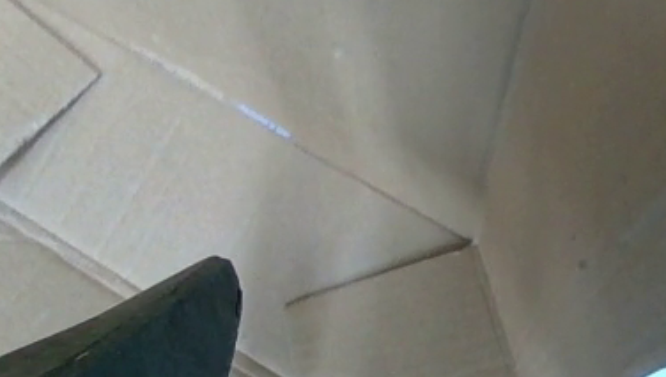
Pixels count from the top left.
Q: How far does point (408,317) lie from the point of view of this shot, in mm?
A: 217 mm
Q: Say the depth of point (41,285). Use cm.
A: 23.8 cm
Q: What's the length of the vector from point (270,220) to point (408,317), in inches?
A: 2.0 in
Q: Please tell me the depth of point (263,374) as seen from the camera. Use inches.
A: 8.7 in
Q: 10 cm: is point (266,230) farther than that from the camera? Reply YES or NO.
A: YES
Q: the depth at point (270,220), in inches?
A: 9.1 in
